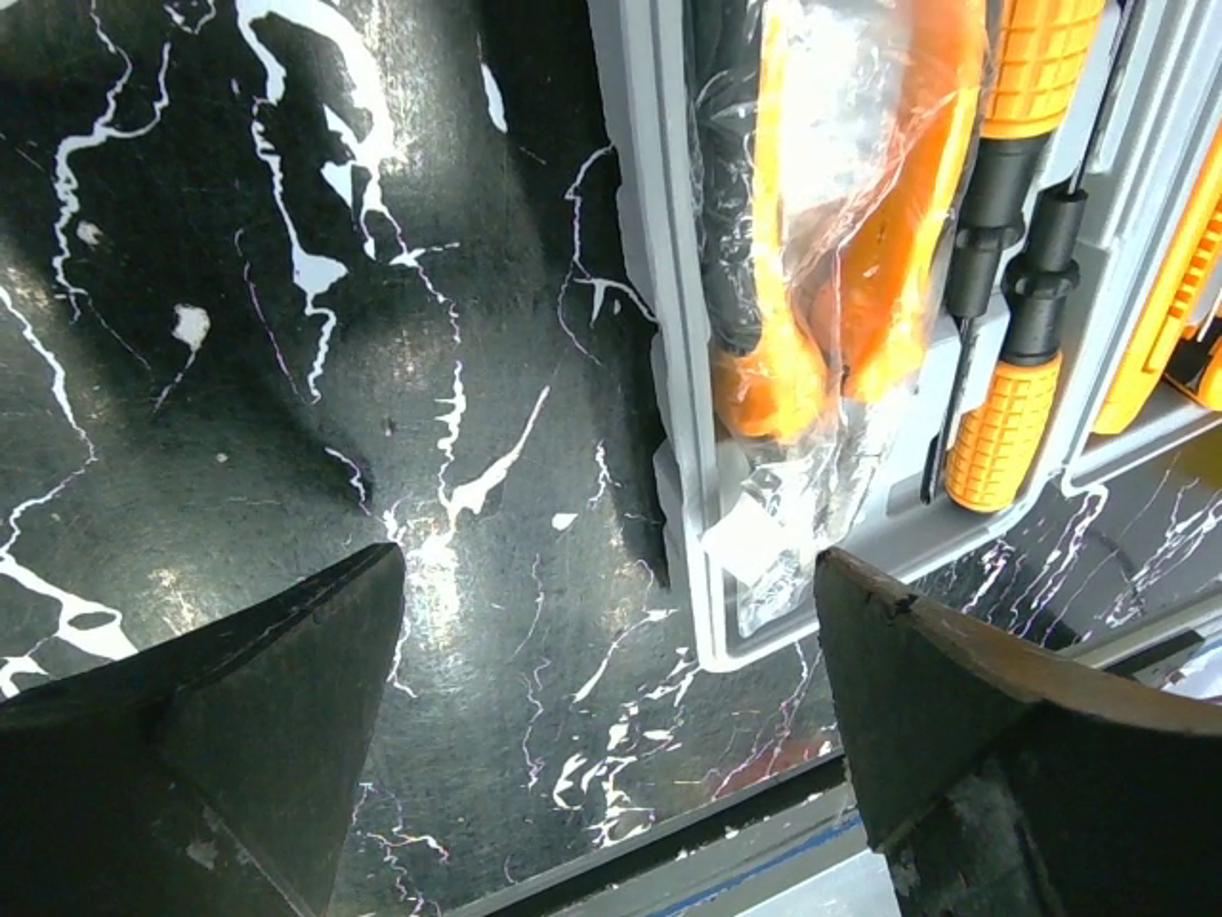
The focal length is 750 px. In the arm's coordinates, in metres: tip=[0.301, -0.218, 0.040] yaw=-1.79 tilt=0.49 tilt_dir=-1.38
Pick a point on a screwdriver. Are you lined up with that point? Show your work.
Screwdriver: at (1045, 37)
Where the gripper would land: (549, 478)
Offset right in the picture ≈ 0.081 m
Offset up in the picture ≈ 0.089 m
Picture right, in the arm's axes = (cos(yaw), sin(yaw)) = (cos(-1.79), sin(-1.79)) = (-0.217, -0.976)
Picture up, in the arm's axes = (-sin(yaw), cos(yaw)) = (0.976, -0.217)
Move = offset right * picture right + offset up * picture up = 0.081 * (-0.217, -0.976) + 0.089 * (0.976, -0.217) = (0.069, -0.098) m
New position = tip + move = (0.301, -0.218) + (0.069, -0.098) = (0.370, -0.316) m
Length of the move = sqrt(0.069^2 + (-0.098)^2) = 0.120 m
Lined up (within 0.02 m)? 0.120 >= 0.02, so no
